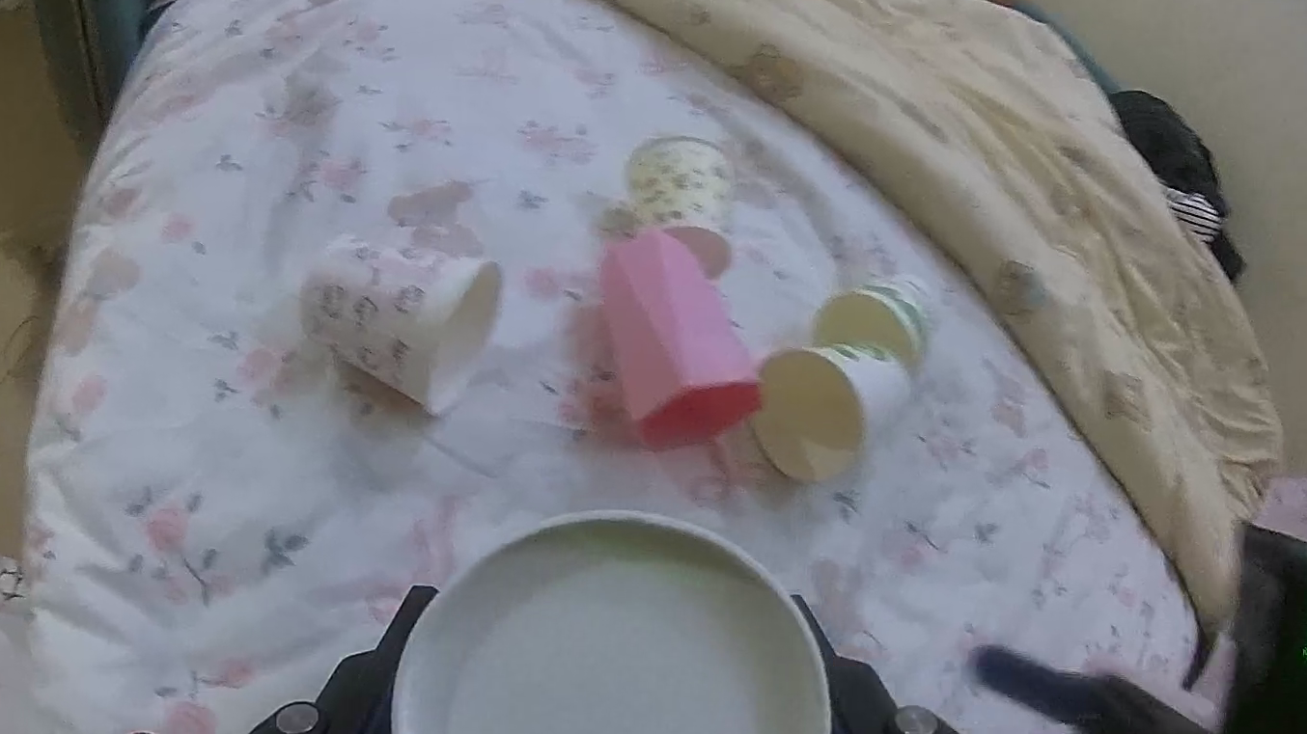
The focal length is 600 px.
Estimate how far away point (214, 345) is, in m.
0.240
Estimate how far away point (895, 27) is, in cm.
60.7
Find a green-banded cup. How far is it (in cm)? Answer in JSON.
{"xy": [875, 311], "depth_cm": 31.2}
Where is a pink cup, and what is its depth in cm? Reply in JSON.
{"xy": [674, 345], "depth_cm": 25.9}
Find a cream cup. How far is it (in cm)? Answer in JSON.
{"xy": [822, 403], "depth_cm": 27.9}
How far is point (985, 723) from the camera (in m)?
0.274
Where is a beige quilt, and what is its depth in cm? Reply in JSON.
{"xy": [938, 84], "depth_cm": 51.2}
